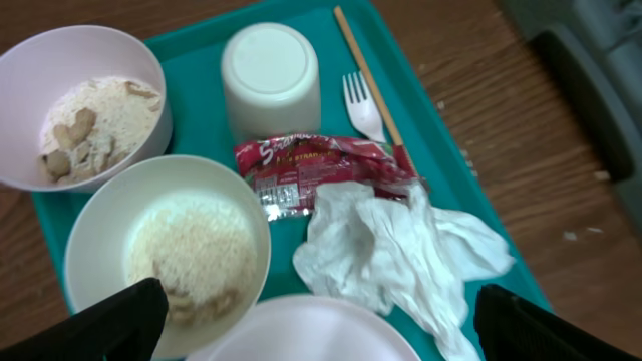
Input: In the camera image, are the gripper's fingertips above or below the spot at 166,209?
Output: below
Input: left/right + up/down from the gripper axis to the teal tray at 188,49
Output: left 11.5 centimetres and up 5.2 centimetres
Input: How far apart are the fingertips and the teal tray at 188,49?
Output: 26.1 centimetres
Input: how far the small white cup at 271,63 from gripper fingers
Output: 14.5 centimetres
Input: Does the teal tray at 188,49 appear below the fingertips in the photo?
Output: no
